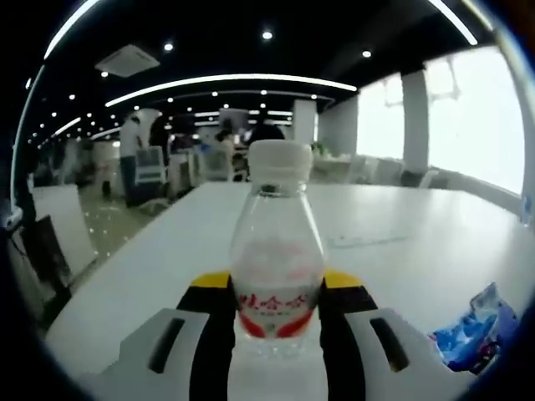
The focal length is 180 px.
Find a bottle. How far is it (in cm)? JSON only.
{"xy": [277, 258], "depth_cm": 8.0}
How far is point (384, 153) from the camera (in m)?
3.08
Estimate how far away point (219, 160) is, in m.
2.15
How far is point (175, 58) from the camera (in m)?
2.19
